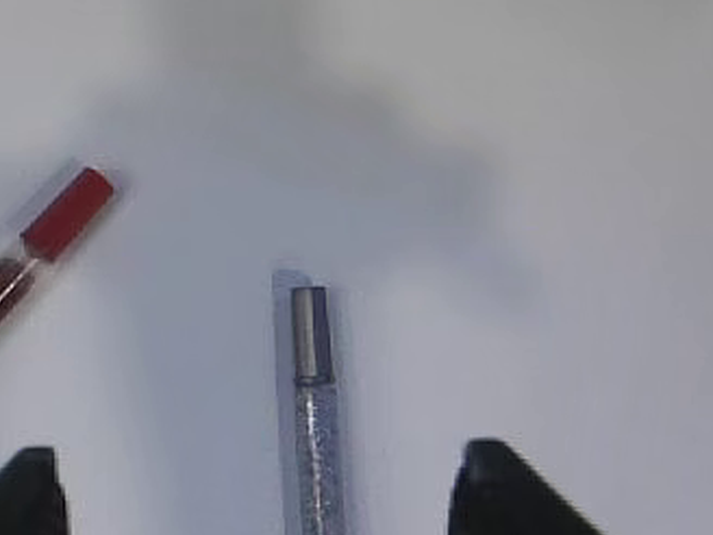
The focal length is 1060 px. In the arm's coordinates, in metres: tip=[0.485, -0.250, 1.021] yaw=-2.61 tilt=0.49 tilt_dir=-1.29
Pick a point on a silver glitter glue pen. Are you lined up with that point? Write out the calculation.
Silver glitter glue pen: at (316, 388)
Going straight down, the gripper lands at: (147, 361)
Offset right in the picture: about 0.054 m
Offset up in the picture: about -0.009 m
Picture right, in the arm's axes = (cos(yaw), sin(yaw)) = (cos(-2.61), sin(-2.61)) = (-0.862, -0.507)
Picture up, in the arm's axes = (-sin(yaw), cos(yaw)) = (0.507, -0.862)
Move = offset right * picture right + offset up * picture up = 0.054 * (-0.862, -0.507) + (-0.009) * (0.507, -0.862) = (-0.051, -0.020) m
Goal = tip + move = (0.485, -0.250) + (-0.051, -0.020) = (0.434, -0.270) m
Distance to move = sqrt((-0.051)^2 + (-0.020)^2) = 0.055 m
Lined up (within 0.02 m)? 0.055 >= 0.02, so no
